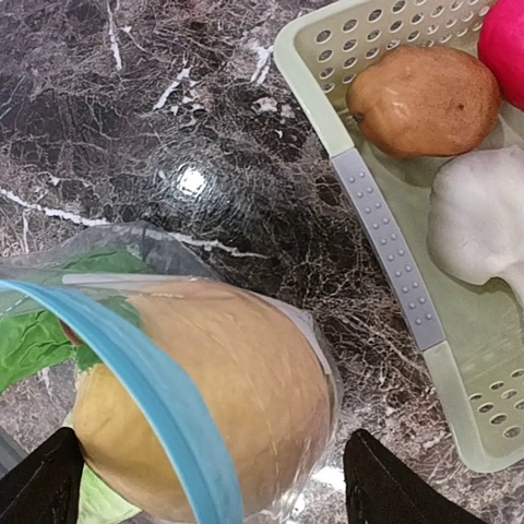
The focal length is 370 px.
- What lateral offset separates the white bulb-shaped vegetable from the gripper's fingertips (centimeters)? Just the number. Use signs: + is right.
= 14.2
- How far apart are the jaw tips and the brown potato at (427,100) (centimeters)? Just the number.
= 17.1
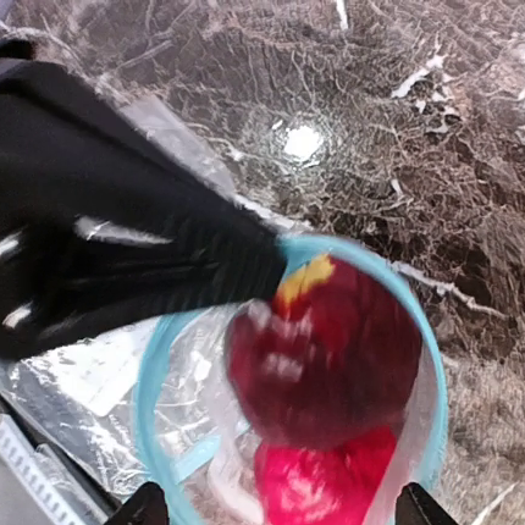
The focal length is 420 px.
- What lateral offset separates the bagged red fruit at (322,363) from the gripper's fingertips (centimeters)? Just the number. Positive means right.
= 1.1
